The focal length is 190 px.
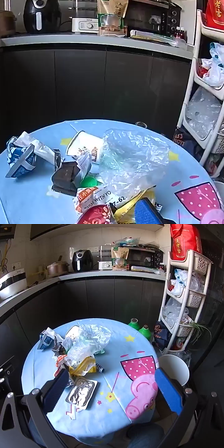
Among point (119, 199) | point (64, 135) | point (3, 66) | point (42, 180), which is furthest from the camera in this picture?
point (3, 66)

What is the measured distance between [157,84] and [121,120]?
0.355 m

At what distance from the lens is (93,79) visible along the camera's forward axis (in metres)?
1.147

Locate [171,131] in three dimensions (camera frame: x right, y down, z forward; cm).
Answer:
(47.7, 13.6, 144.8)

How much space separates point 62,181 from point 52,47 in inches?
35.38

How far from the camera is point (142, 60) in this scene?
115.7 cm

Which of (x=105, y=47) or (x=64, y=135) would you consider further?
(x=105, y=47)

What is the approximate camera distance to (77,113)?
3.993 ft

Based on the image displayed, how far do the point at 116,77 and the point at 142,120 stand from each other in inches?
14.47

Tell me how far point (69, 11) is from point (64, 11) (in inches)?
1.38

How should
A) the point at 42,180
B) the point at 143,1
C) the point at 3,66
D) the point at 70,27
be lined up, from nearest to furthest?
the point at 42,180, the point at 3,66, the point at 143,1, the point at 70,27

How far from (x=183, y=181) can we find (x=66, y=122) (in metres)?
0.375

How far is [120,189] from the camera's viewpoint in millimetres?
272

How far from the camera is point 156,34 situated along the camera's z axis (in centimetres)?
125.8

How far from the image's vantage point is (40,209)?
11.17 inches

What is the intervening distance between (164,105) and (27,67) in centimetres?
94.2

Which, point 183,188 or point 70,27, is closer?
point 183,188

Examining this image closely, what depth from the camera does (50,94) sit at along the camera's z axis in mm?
1125

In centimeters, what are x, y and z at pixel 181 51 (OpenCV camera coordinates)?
(47.3, -40.6, 115.0)

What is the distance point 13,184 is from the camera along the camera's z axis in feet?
1.052

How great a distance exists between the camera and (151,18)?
1.324m

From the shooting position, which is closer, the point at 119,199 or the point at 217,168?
the point at 119,199

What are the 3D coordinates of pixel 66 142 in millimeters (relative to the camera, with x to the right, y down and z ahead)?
(-118, 79, 481)
